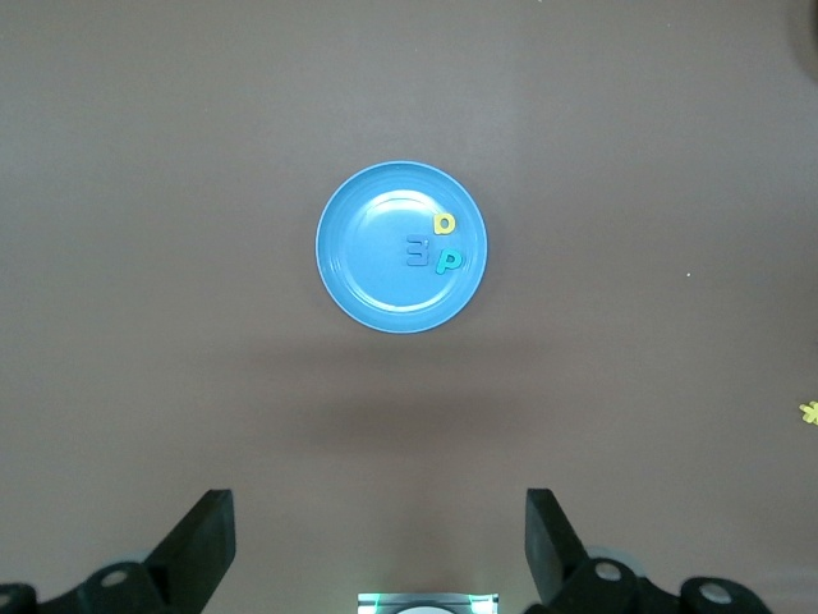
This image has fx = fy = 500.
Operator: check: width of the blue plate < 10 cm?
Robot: Nope.
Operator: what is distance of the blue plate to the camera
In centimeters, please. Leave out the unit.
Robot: 58.7
